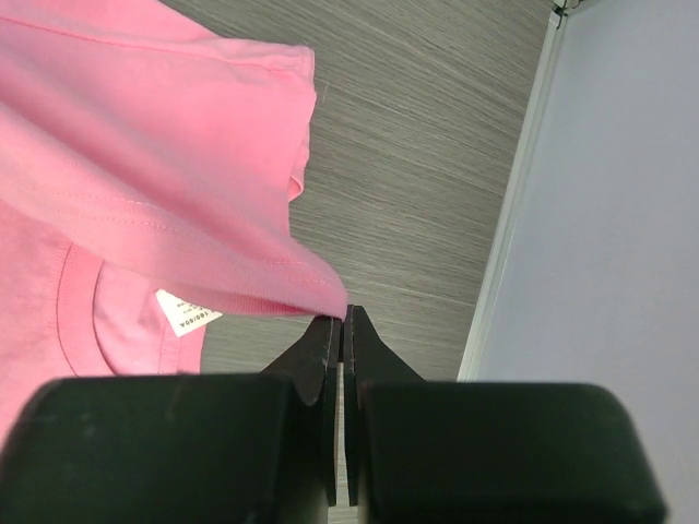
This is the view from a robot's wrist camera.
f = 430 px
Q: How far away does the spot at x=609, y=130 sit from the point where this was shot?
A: 0.366 meters
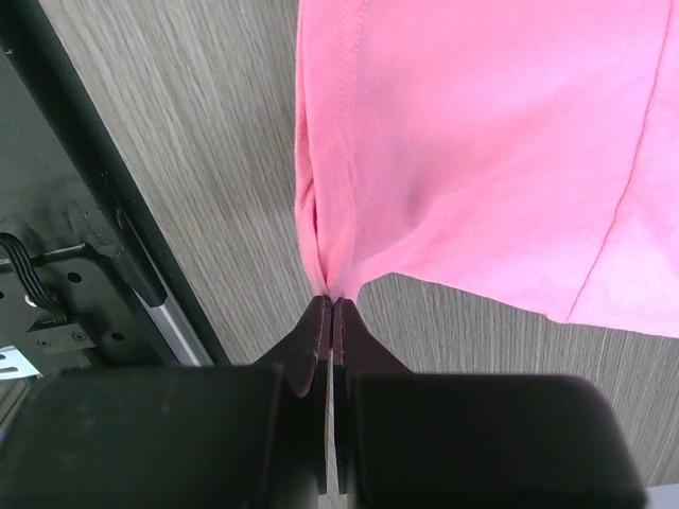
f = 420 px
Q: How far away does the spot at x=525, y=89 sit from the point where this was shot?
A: 0.162 meters
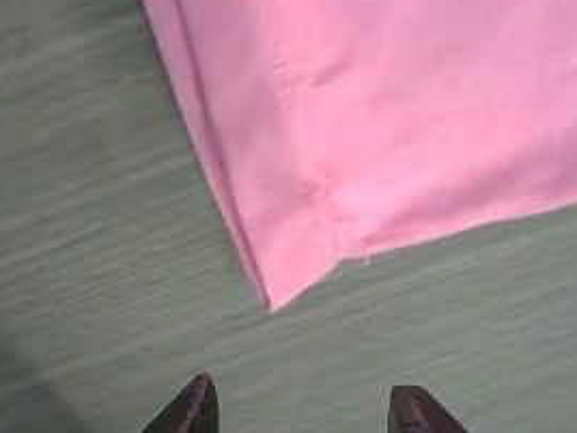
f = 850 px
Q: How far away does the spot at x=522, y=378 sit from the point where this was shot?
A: 0.240 meters
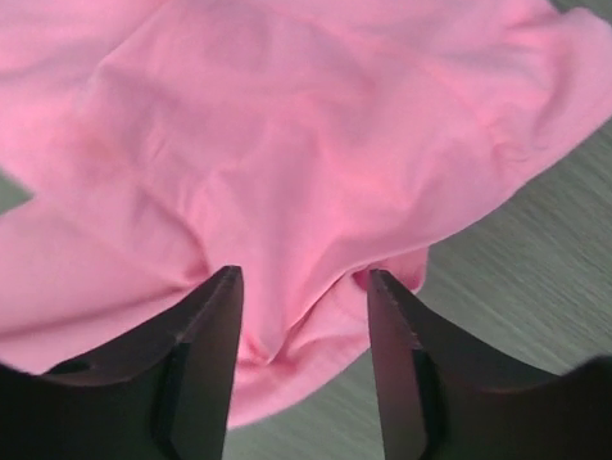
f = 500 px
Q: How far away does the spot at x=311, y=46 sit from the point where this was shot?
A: 0.271 meters
